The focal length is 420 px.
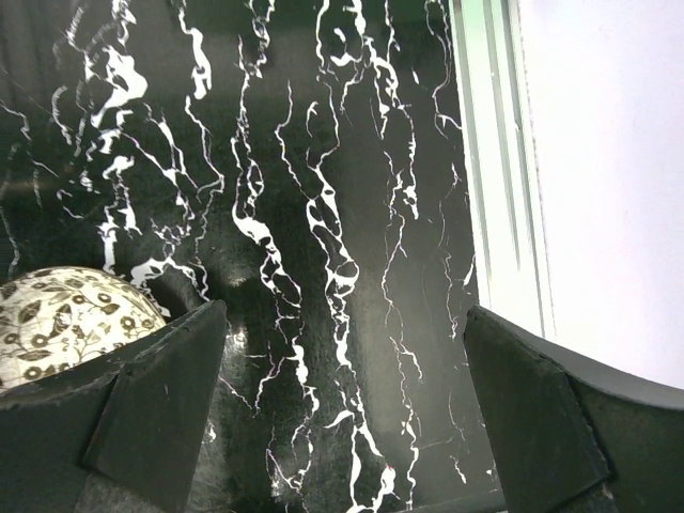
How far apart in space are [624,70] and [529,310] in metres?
0.196

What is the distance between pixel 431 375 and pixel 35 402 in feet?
0.999

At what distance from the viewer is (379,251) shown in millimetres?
333

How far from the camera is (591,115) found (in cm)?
33.0

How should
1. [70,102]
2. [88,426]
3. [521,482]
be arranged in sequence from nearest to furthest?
[88,426] → [521,482] → [70,102]

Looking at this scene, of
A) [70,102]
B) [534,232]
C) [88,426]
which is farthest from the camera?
[534,232]

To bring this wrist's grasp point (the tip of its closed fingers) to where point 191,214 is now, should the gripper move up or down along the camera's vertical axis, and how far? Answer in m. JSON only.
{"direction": "up", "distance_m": 0.054}

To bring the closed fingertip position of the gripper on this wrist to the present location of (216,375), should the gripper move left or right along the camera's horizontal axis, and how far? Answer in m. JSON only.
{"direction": "left", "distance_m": 0.042}

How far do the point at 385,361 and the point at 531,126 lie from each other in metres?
0.243

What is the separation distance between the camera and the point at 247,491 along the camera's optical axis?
307mm

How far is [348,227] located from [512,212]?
146mm

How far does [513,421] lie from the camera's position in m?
0.106

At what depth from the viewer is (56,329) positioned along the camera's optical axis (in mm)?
272

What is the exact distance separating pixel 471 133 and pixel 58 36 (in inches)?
12.55

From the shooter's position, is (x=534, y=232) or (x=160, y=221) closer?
(x=160, y=221)

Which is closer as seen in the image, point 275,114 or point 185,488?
point 185,488

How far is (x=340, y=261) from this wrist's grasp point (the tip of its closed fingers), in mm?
178

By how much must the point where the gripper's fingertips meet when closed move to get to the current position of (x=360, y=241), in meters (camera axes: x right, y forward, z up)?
(0.013, 0.181, 0.035)

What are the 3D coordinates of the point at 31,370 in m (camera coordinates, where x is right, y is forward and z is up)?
(-0.202, 0.265, -0.070)

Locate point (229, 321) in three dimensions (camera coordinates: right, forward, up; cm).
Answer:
(-8.6, 30.8, -4.4)

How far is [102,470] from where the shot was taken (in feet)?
0.250

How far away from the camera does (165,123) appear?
303mm

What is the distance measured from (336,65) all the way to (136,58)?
148mm

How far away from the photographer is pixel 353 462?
1.062 feet

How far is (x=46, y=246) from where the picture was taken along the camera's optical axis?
0.936 feet

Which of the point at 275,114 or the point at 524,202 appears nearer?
the point at 275,114

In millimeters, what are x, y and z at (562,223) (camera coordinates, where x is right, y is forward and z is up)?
(193, 370, 33)
